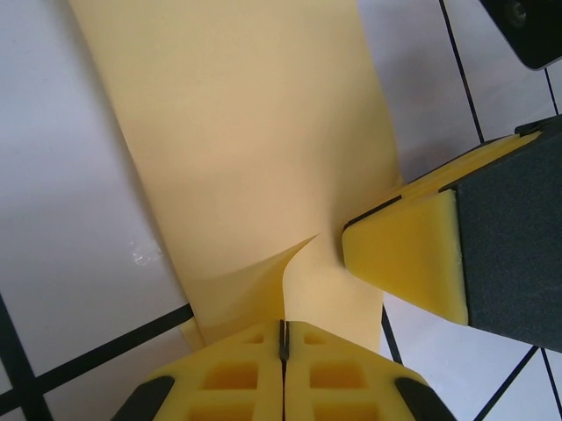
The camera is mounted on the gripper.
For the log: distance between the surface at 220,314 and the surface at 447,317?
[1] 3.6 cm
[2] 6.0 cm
[2]
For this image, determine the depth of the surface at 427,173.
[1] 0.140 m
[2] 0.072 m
[1]
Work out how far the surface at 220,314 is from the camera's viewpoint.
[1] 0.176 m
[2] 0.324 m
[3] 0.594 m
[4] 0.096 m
[4]
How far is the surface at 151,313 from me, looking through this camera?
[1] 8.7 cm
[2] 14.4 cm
[1]
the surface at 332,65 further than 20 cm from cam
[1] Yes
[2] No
[2]
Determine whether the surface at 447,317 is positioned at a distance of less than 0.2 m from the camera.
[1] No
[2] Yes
[2]
